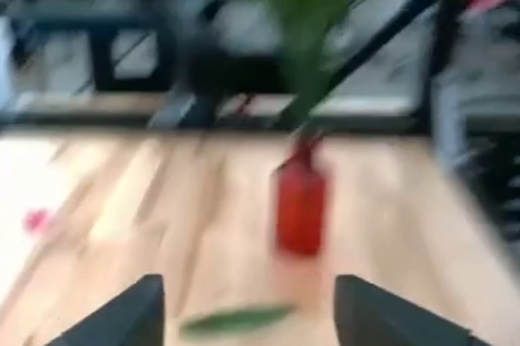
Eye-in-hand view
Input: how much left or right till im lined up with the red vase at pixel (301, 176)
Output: Right by 3.2 inches.
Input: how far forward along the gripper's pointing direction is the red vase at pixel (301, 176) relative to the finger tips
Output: 14.2 inches.
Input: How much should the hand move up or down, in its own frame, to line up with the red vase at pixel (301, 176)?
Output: Down by 3.0 inches.
